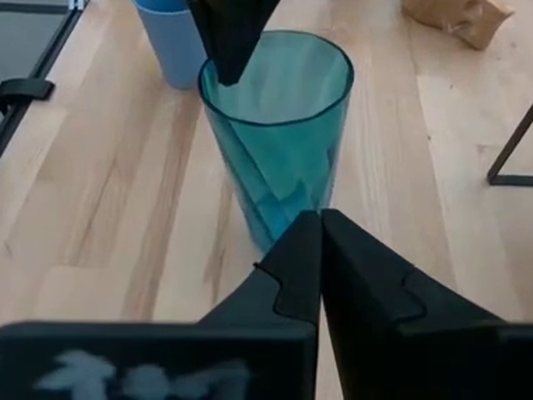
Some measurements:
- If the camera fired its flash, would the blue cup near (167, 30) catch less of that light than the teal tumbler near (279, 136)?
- yes
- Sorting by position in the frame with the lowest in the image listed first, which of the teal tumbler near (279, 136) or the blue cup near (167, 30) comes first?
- the teal tumbler
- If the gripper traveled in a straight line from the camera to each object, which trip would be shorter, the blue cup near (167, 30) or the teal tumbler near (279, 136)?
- the teal tumbler
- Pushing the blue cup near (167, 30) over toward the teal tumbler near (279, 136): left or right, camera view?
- right
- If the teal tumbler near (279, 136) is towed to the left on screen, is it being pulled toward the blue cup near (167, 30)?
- yes
